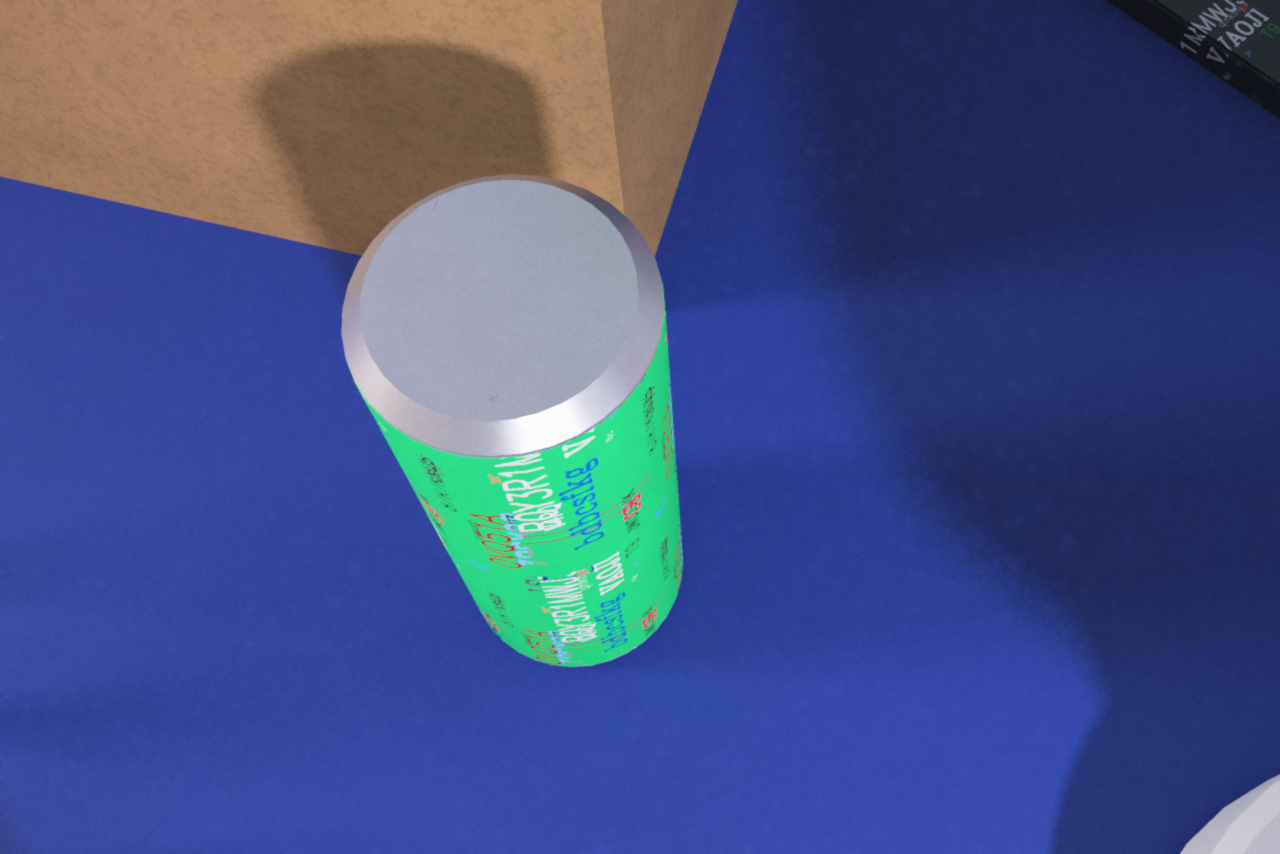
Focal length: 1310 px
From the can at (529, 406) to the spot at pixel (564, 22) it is 3.9 in.
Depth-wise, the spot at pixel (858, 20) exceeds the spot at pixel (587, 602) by 5.1 in.
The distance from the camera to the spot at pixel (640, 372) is 8.1 in.
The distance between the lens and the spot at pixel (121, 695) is 12.7 in.
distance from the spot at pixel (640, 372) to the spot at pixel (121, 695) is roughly 7.4 in
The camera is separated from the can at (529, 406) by 7.9 in.
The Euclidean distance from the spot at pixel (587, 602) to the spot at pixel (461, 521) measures 1.9 in.
